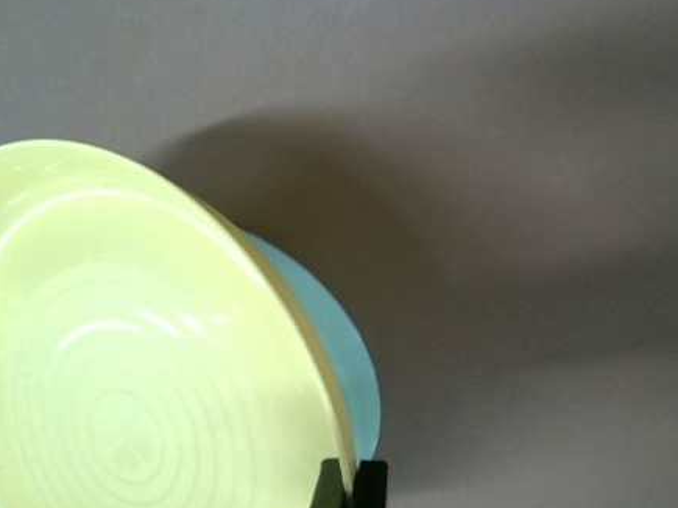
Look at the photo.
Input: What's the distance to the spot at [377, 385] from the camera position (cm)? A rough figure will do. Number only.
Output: 27
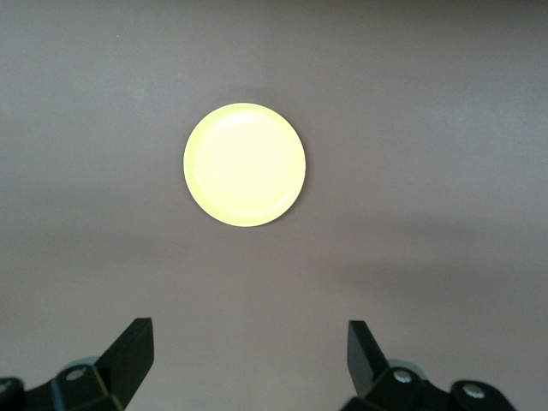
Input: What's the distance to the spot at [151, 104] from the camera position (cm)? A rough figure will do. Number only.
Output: 51
